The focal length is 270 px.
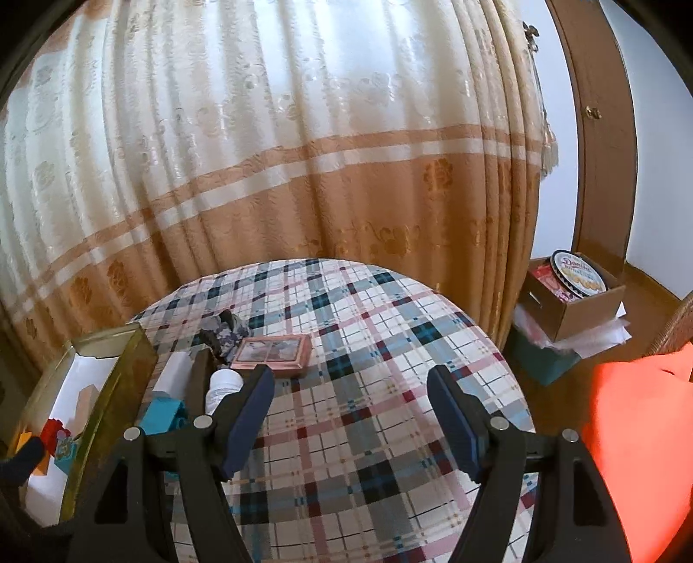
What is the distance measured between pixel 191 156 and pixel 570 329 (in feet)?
3.391

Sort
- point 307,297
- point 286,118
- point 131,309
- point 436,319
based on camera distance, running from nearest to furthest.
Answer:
point 436,319 < point 307,297 < point 286,118 < point 131,309

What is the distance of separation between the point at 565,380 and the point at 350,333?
3.181 ft

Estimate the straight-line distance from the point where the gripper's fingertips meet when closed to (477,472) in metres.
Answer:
0.081

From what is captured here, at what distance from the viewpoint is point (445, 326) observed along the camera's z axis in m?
0.231

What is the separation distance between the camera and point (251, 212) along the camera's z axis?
442 mm

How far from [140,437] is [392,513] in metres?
0.130

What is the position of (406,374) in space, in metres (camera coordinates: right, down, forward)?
(0.045, 0.059, 0.198)

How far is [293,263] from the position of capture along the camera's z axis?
0.410 meters

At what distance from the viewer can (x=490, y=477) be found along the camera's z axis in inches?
1.92

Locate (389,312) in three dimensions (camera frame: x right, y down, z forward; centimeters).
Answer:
(4.1, 1.5, 26.7)

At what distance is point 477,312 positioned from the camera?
667mm

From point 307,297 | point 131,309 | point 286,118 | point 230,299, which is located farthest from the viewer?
point 131,309

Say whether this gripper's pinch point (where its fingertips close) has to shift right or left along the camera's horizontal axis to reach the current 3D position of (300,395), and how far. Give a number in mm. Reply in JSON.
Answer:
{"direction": "left", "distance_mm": 41}

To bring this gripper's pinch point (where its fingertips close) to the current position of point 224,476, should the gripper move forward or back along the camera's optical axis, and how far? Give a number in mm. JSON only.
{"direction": "back", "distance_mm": 72}

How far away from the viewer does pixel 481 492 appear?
46 mm

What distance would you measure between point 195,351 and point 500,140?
688 mm

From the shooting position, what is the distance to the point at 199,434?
64mm

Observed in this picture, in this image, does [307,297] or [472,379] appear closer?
[472,379]

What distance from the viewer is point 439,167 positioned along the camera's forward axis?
1.820 feet

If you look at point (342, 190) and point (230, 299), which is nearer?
point (230, 299)

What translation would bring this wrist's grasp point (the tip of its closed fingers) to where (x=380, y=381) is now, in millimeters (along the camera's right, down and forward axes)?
(23, 28, 71)

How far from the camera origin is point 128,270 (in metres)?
0.467

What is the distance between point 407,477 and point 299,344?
14.7 cm

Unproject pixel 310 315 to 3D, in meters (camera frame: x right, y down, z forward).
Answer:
(-0.044, 0.019, 0.297)

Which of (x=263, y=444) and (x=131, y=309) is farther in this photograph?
(x=131, y=309)

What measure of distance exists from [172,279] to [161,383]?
1.264ft
